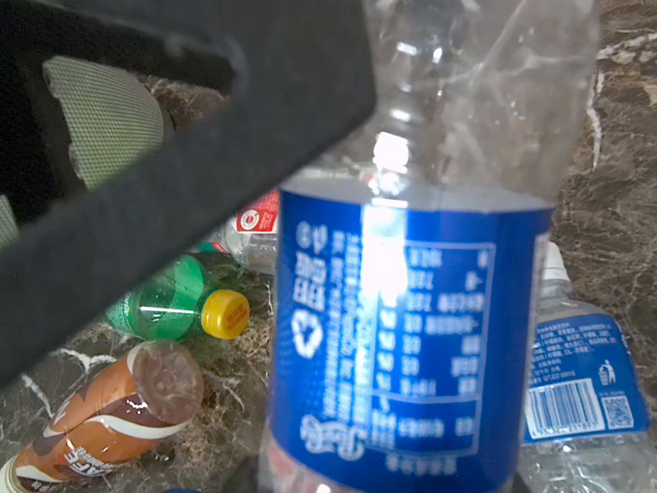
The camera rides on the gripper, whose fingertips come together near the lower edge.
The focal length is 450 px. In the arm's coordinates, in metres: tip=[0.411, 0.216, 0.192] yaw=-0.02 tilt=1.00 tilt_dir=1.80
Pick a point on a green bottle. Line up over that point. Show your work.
Green bottle: at (177, 303)
Going straight down, the gripper lands at: (494, 481)
Offset right in the picture ≈ -0.197 m
Offset up in the picture ≈ 0.098 m
Picture right, in the arm's axes = (cos(yaw), sin(yaw)) = (cos(-0.02), sin(-0.02)) = (1.000, -0.020)
Picture up, in the arm's axes = (-sin(yaw), cos(yaw)) = (0.020, 1.000)
Move = offset right * picture right + offset up * picture up = -0.197 * (1.000, -0.020) + 0.098 * (0.020, 1.000) = (-0.195, 0.102) m
Goal = tip + move = (0.411, 0.216) + (-0.195, 0.102) = (0.216, 0.318) m
Length of the move = sqrt((-0.195)^2 + 0.102^2) = 0.220 m
Already lined up (within 0.02 m)? 0.220 >= 0.02, so no
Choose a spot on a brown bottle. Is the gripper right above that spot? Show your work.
Brown bottle: at (141, 399)
Going straight down, the gripper lands at: (494, 481)
Offset right in the picture ≈ -0.194 m
Offset up in the picture ≈ 0.038 m
Picture right, in the arm's axes = (cos(yaw), sin(yaw)) = (cos(-0.02), sin(-0.02)) = (1.000, -0.020)
Picture up, in the arm's axes = (-sin(yaw), cos(yaw)) = (0.020, 1.000)
Move = offset right * picture right + offset up * picture up = -0.194 * (1.000, -0.020) + 0.038 * (0.020, 1.000) = (-0.193, 0.042) m
Goal = tip + move = (0.411, 0.216) + (-0.193, 0.042) = (0.218, 0.258) m
Length of the move = sqrt((-0.193)^2 + 0.042^2) = 0.198 m
Lined up (within 0.02 m)? 0.198 >= 0.02, so no
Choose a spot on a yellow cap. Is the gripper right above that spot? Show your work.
Yellow cap: at (226, 312)
Going straight down, the gripper lands at: (494, 481)
Offset right in the picture ≈ -0.157 m
Offset up in the picture ≈ 0.089 m
Picture right, in the arm's axes = (cos(yaw), sin(yaw)) = (cos(-0.02), sin(-0.02)) = (1.000, -0.020)
Picture up, in the arm's axes = (-sin(yaw), cos(yaw)) = (0.020, 1.000)
Move = offset right * picture right + offset up * picture up = -0.157 * (1.000, -0.020) + 0.089 * (0.020, 1.000) = (-0.155, 0.092) m
Goal = tip + move = (0.411, 0.216) + (-0.155, 0.092) = (0.256, 0.308) m
Length of the move = sqrt((-0.155)^2 + 0.092^2) = 0.180 m
Lined up (within 0.02 m)? 0.180 >= 0.02, so no
